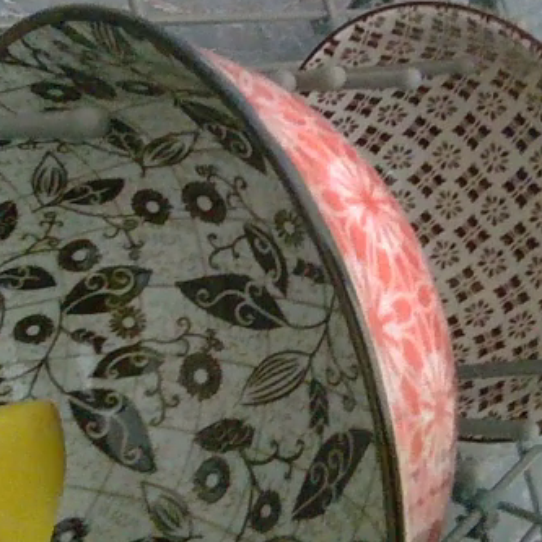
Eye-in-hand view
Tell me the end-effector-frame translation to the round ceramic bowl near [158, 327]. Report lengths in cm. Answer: 3.6 centimeters to the left, 2.2 centimeters down and 5.2 centimeters forward
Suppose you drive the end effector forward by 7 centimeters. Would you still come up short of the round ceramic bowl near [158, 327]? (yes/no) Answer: No
